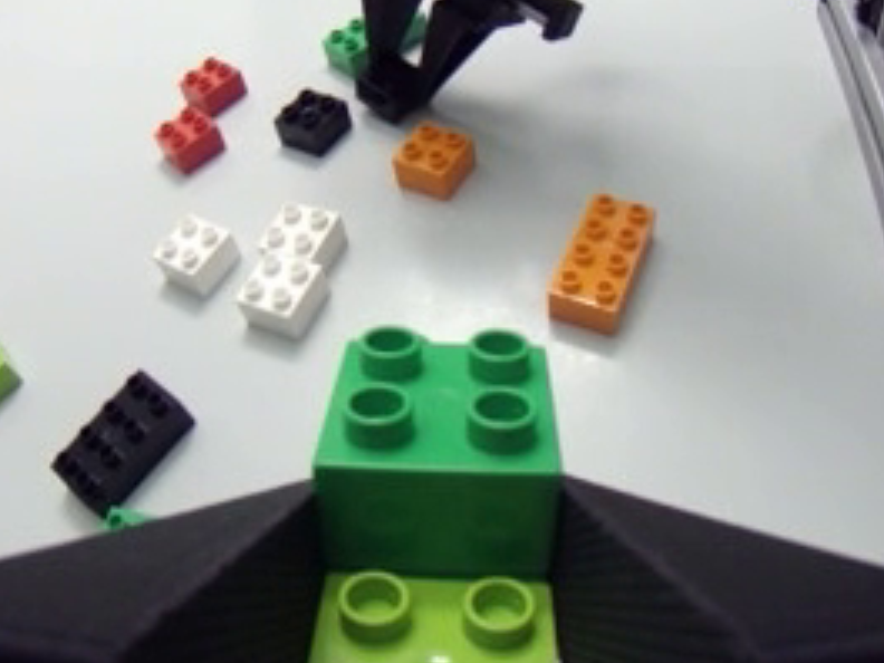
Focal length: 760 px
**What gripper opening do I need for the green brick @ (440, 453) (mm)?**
30mm

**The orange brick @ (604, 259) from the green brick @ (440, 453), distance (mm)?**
252mm

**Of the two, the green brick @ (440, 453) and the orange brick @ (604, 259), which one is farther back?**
the orange brick

